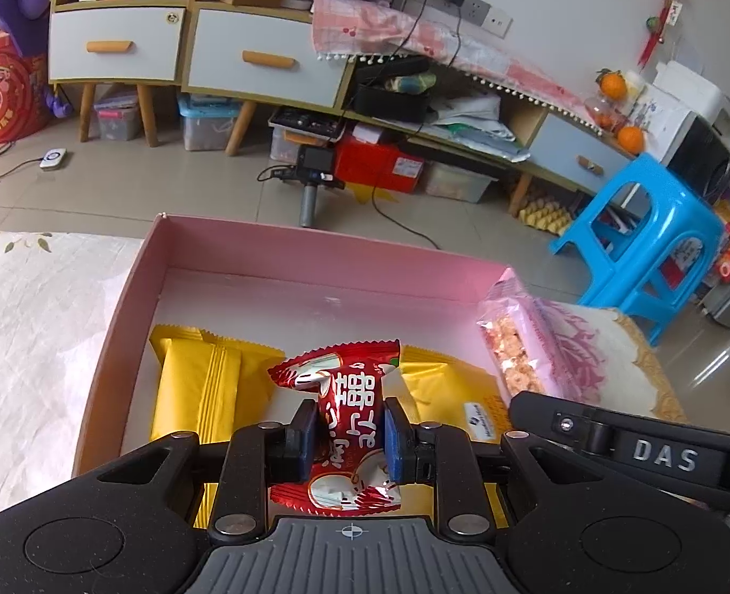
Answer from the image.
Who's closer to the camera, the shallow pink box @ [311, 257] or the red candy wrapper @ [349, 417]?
red candy wrapper

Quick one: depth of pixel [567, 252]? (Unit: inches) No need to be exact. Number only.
47

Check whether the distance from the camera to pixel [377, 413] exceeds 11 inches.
No

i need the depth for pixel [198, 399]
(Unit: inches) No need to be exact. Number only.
6

